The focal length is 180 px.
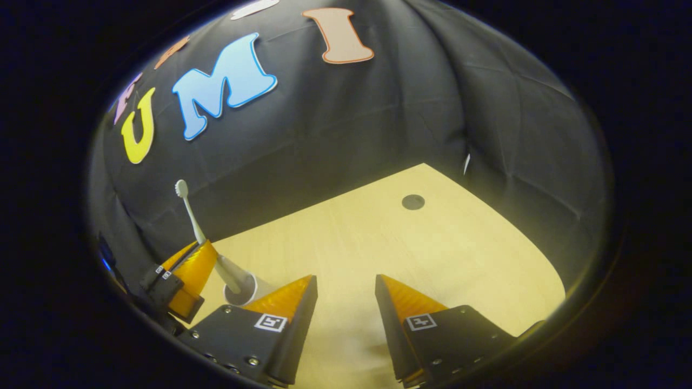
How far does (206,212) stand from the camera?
461 millimetres

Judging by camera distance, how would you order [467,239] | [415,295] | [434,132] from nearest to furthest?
[415,295]
[467,239]
[434,132]

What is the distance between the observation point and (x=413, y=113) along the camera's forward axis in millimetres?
466

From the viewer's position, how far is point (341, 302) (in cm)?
22.1

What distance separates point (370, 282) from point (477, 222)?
0.812ft

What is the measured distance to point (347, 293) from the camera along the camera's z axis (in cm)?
23.6

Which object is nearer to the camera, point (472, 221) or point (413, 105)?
point (472, 221)

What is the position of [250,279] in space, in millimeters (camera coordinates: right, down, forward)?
(-147, 138, 207)

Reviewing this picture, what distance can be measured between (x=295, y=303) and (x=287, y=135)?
0.442m

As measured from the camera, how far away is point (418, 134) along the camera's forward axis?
50.7 cm

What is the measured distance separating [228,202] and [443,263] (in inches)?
23.48

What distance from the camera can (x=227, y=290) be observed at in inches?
7.47

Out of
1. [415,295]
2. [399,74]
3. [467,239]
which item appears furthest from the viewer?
[399,74]

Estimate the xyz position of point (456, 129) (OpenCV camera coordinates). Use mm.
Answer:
(412, -295, 509)

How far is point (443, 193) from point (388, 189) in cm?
14.4

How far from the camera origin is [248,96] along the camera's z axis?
32.9 cm

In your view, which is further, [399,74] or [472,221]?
[399,74]

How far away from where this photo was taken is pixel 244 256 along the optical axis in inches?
14.05

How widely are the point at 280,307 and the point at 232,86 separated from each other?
54.7cm

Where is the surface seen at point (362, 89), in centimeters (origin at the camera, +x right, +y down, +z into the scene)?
(4.5, -35.4, 40.4)

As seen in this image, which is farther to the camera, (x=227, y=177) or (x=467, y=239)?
(x=227, y=177)

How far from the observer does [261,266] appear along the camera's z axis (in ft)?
1.051

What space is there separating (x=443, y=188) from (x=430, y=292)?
0.294 m
